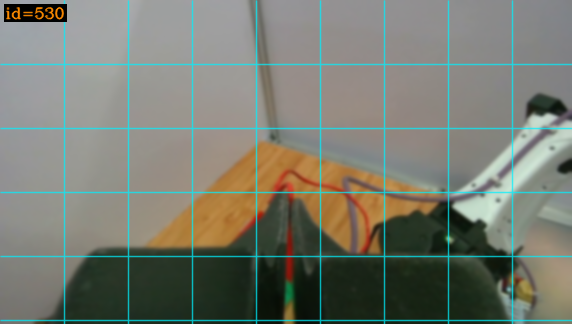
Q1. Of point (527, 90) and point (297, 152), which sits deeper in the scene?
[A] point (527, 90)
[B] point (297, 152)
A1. [B] point (297, 152)

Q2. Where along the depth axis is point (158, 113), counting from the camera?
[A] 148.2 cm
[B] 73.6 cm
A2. [B] 73.6 cm

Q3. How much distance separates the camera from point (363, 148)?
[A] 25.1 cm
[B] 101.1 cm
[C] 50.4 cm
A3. [B] 101.1 cm

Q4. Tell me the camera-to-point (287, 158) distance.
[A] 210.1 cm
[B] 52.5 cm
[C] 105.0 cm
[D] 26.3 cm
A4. [C] 105.0 cm

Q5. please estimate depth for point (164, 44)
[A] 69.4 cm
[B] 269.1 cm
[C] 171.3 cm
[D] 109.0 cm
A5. [A] 69.4 cm

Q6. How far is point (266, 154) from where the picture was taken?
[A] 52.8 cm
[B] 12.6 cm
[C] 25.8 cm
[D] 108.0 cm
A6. [D] 108.0 cm

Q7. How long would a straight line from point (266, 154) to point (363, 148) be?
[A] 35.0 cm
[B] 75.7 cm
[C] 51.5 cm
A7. [A] 35.0 cm

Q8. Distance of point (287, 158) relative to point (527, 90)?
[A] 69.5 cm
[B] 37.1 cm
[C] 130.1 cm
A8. [A] 69.5 cm

